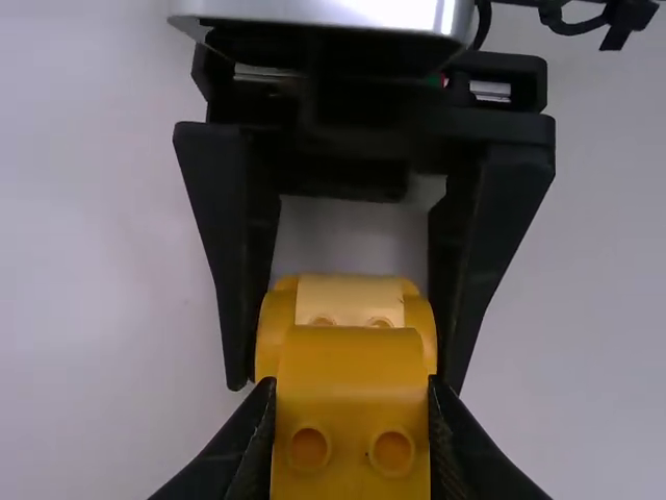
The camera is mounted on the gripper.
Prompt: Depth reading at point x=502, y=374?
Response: 15.3 centimeters

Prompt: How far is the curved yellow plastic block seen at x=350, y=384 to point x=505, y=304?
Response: 10.2 centimeters

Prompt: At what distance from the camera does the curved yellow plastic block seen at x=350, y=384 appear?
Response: 8.4 centimeters

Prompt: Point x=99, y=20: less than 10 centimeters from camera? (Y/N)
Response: N

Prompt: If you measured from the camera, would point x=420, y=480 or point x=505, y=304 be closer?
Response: Point x=420, y=480

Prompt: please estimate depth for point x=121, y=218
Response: 17.0 centimeters

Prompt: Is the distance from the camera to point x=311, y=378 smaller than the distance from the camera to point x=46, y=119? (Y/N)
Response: Y

